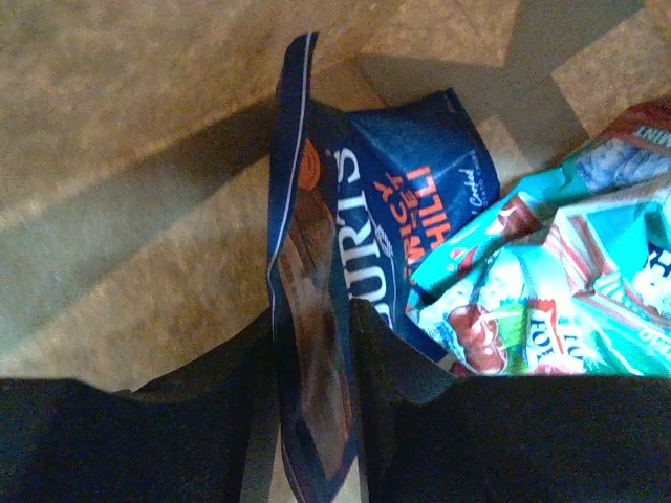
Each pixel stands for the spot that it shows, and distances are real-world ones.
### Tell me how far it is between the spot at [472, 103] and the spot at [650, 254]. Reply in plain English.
104 mm

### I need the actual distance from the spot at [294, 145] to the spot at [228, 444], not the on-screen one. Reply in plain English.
Just about 64 mm.

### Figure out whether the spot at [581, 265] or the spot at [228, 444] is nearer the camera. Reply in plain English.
The spot at [228, 444] is in front.

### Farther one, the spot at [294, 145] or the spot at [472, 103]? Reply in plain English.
The spot at [472, 103], it's more distant.

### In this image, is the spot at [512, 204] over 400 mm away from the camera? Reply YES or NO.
NO

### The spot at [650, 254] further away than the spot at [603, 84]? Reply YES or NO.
NO

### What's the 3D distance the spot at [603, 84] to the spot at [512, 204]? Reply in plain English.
About 66 mm apart.

